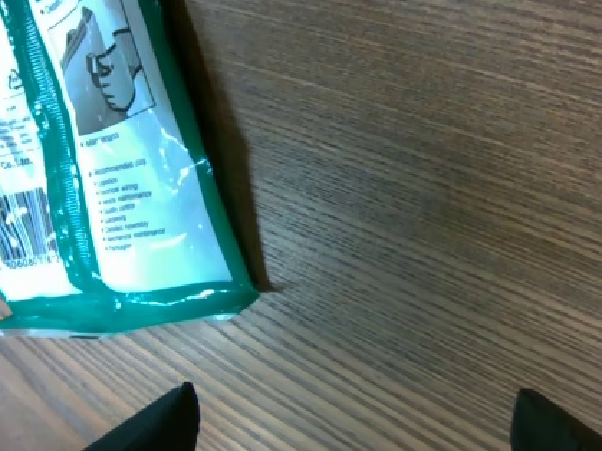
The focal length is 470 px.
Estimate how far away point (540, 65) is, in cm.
10.8
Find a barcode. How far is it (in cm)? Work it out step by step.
Position in the image: (19, 211)
Edges: (14, 195), (30, 265)
Span in the image = √((30 - 14)² + (265 - 195)²) = 72 px
Physical span ≈ 3.0 cm
Distance = focal length · physical span / span in the image = 470 · 3.0 / 72 = 19.6 cm
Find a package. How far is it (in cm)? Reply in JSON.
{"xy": [111, 250], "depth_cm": 17.5}
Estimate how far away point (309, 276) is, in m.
0.153
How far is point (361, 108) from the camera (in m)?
0.130
